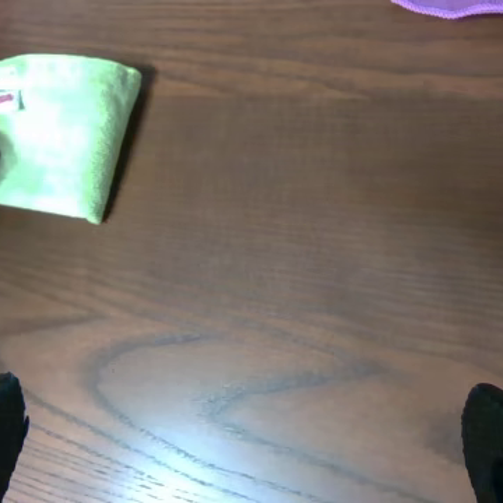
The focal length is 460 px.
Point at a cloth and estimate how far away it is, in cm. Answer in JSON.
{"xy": [56, 139], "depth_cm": 33.9}
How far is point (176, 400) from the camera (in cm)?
30.0
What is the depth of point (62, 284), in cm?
34.7
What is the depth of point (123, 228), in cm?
34.4
